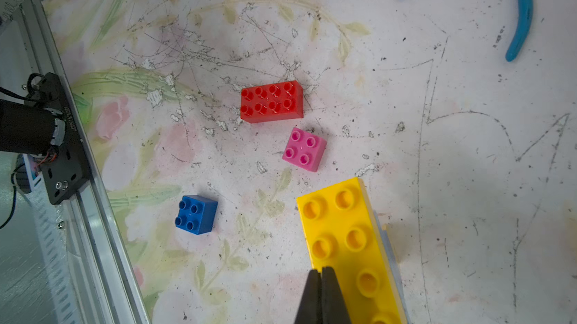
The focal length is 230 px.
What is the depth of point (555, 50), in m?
0.19
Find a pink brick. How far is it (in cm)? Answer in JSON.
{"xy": [306, 146], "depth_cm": 21.8}
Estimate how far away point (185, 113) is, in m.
0.29
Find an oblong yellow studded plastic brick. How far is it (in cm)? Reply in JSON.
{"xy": [342, 235], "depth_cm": 10.2}
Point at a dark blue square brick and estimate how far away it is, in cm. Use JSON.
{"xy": [198, 208], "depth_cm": 23.7}
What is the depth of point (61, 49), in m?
0.39
